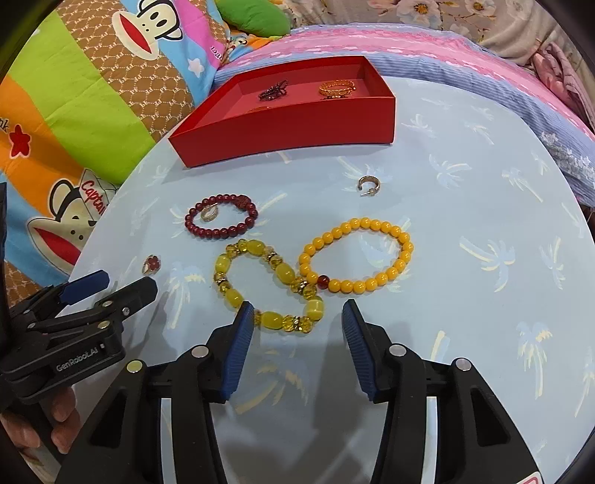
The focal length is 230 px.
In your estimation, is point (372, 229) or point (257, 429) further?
point (372, 229)

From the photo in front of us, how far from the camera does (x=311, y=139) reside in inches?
8.11

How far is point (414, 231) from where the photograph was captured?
0.475 ft

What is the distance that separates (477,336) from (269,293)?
135 millimetres

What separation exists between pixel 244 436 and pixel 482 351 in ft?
0.483

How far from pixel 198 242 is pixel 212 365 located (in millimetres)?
132

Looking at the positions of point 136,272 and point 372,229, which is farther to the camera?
point 136,272

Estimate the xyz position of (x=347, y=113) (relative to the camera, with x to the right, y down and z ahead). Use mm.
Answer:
(43, -121, 175)

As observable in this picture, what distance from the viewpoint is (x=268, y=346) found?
12.7 cm

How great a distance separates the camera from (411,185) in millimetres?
166

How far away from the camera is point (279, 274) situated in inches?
5.75

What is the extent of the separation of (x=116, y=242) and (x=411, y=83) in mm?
505

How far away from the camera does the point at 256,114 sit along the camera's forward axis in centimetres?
18.4

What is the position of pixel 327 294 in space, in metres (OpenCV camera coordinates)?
(0.017, 0.026, 0.137)

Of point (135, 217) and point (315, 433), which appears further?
point (135, 217)

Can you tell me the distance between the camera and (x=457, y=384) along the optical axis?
5.3cm

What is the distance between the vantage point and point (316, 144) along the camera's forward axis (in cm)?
21.0
